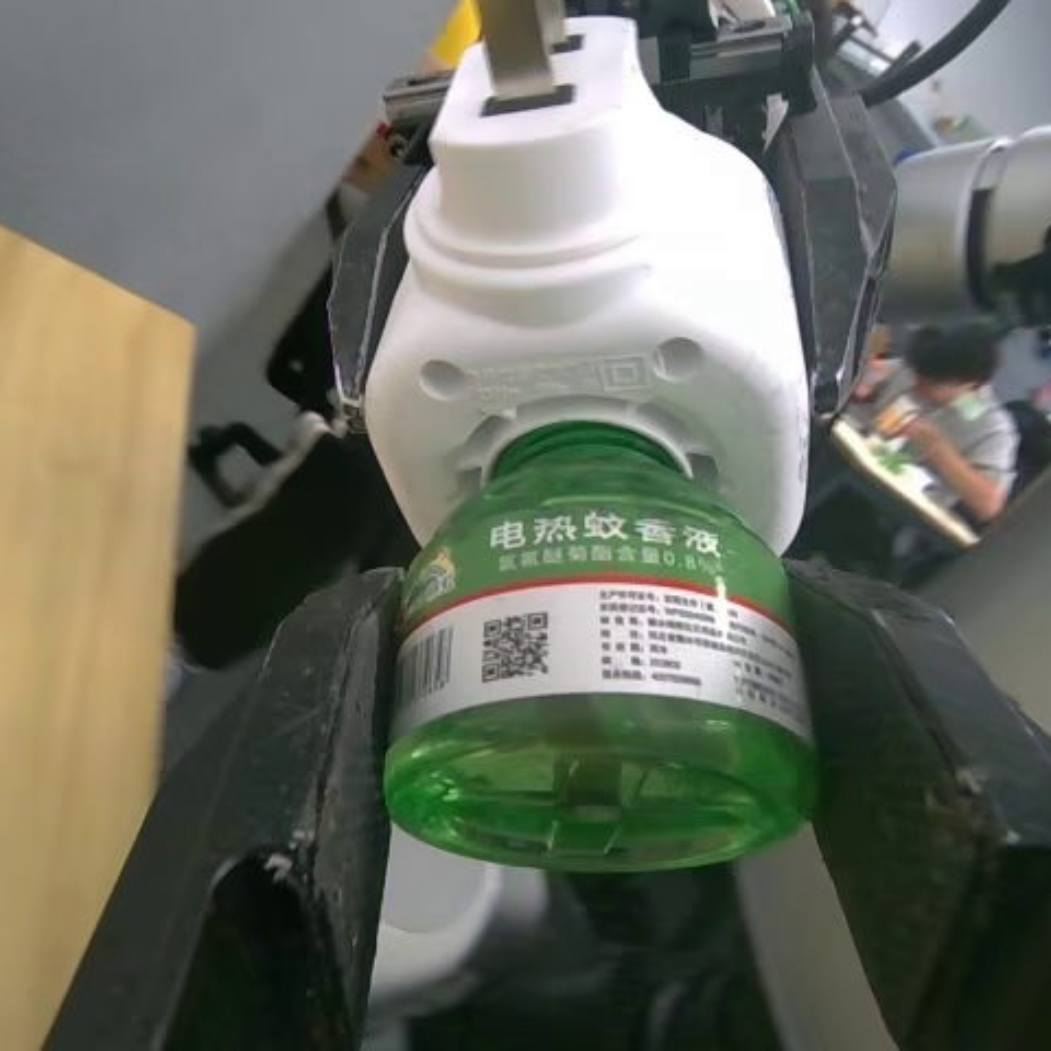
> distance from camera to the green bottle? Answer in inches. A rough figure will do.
3 inches
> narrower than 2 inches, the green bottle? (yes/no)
Yes
